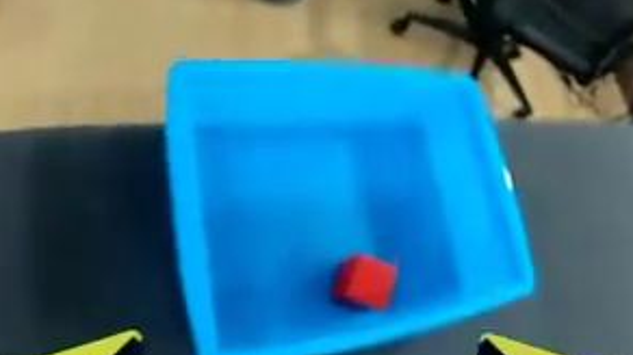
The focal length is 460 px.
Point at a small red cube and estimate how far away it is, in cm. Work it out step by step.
Pixel: (365, 282)
Endpoints: (336, 274), (393, 288)
Span in the image = sqrt((393 - 336)^2 + (288 - 274)^2) = 59 px
Actual span: about 3.9 cm
Depth = focal length * actual span / span in the image = 460 * 3.9 / 59 = 30.4 cm
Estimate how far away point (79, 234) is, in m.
0.257
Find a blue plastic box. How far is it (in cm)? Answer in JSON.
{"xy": [306, 163], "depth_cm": 33.2}
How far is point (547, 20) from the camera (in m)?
1.085
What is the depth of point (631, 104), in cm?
207.1
